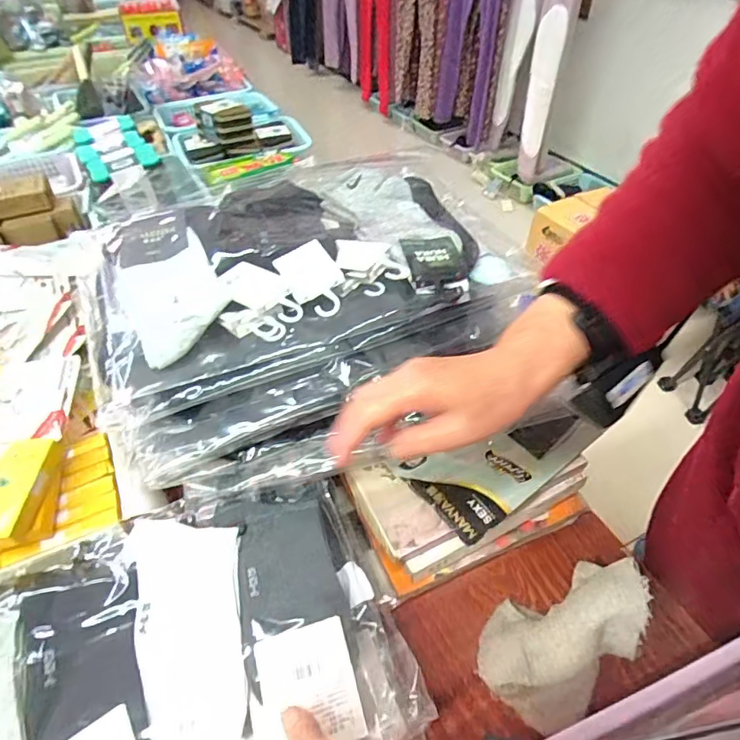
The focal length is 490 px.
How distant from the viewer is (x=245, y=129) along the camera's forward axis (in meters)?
1.20

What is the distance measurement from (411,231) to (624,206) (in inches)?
9.06

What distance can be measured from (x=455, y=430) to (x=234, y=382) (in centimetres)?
19.8

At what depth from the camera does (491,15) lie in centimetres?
188.0

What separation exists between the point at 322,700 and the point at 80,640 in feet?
0.63

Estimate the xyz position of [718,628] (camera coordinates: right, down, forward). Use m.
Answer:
(0.358, 0.265, 0.502)

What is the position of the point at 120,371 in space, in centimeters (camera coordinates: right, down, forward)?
(-20.3, 0.1, 39.8)

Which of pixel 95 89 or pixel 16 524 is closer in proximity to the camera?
pixel 16 524

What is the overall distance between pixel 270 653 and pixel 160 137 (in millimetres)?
1259

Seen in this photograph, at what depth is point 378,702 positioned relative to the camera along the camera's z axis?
0.36m

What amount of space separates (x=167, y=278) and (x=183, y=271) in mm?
15

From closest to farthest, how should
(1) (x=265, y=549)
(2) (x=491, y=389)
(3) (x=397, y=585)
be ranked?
(2) (x=491, y=389), (1) (x=265, y=549), (3) (x=397, y=585)

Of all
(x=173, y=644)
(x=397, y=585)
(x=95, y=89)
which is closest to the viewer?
(x=173, y=644)

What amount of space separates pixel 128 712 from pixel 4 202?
0.92 meters

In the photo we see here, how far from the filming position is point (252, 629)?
38.3 centimetres

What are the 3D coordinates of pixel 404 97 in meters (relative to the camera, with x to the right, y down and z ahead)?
(0.180, -1.410, 2.531)

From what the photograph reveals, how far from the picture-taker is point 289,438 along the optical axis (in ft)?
1.51

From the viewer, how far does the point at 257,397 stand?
0.42 metres

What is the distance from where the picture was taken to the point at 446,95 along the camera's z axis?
229.6cm

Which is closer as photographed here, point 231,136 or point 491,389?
point 491,389

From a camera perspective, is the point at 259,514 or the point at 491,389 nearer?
the point at 491,389

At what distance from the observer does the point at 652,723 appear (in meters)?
0.39

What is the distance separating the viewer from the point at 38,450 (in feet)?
1.53
